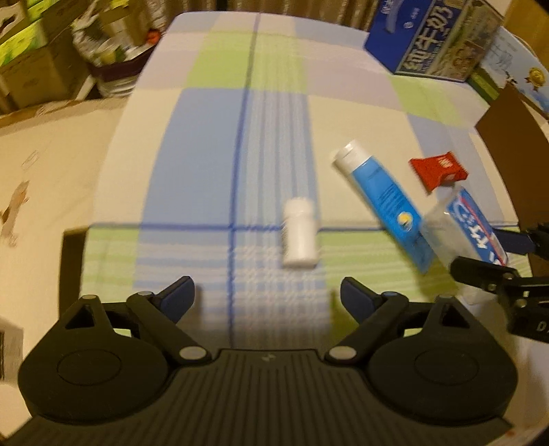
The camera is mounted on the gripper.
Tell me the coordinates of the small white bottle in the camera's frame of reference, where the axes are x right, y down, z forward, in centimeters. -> (2.2, 1.4, 17.9)
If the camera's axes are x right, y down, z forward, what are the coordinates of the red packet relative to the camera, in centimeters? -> (18.6, -5.1, 23.0)
